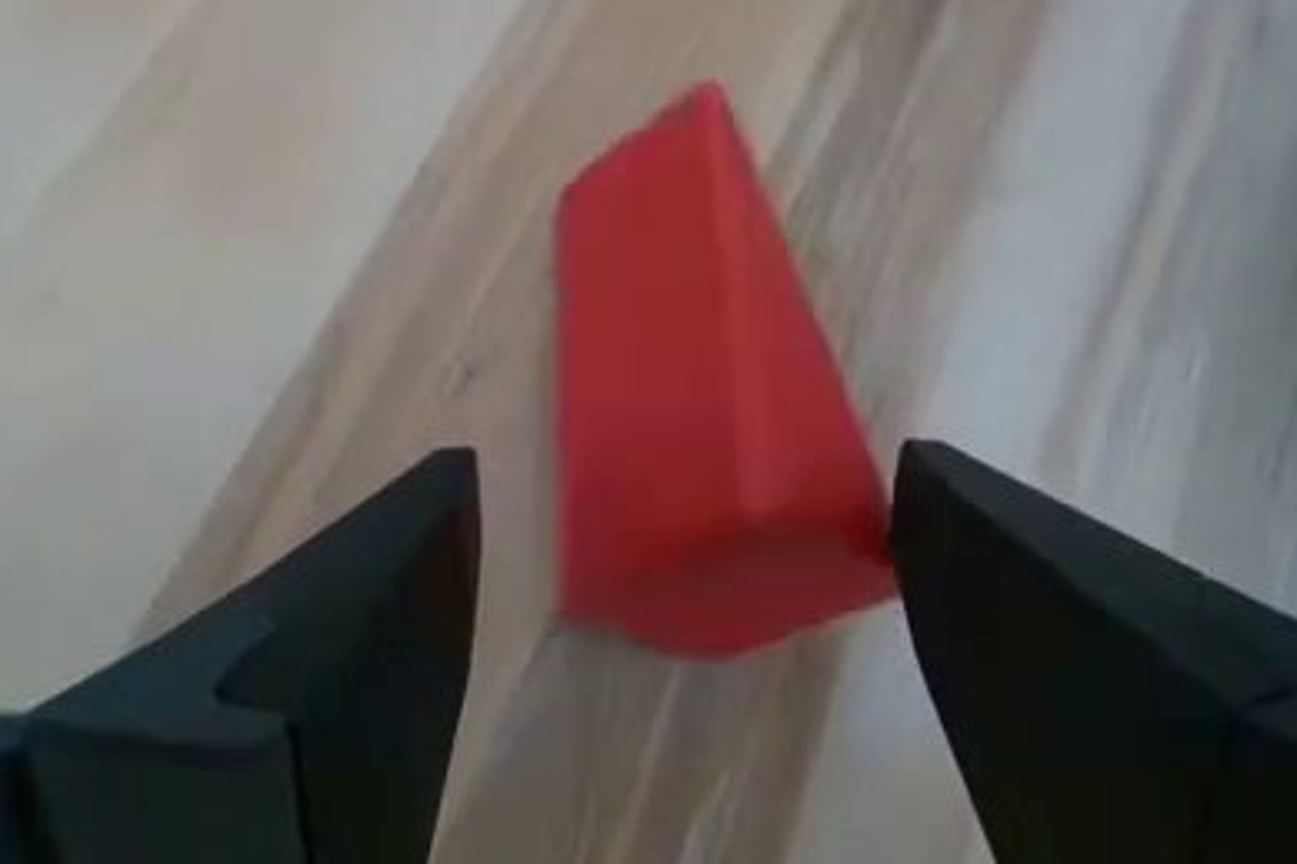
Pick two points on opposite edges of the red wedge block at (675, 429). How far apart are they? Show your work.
Real size: about 6.4 cm
Edges: (580, 177), (759, 648)
Size in the image = sqrt((759 - 580)^2 + (648 - 177)^2) = 504 px
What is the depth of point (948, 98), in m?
0.161
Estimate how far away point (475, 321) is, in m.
0.144
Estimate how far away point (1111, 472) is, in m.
0.140
